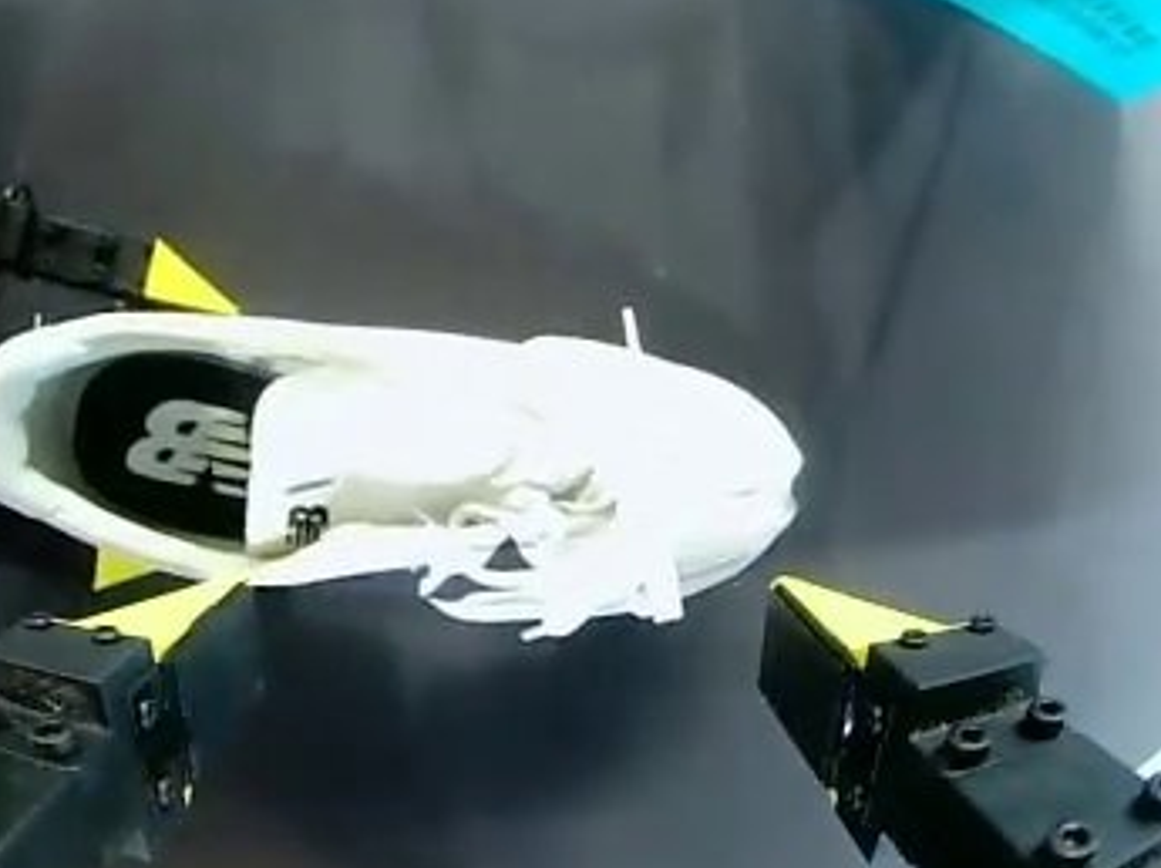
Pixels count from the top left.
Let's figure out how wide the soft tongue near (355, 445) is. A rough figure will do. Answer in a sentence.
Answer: My estimate is 0.04 m.
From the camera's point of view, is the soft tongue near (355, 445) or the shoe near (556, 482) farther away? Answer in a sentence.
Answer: The shoe is farther.
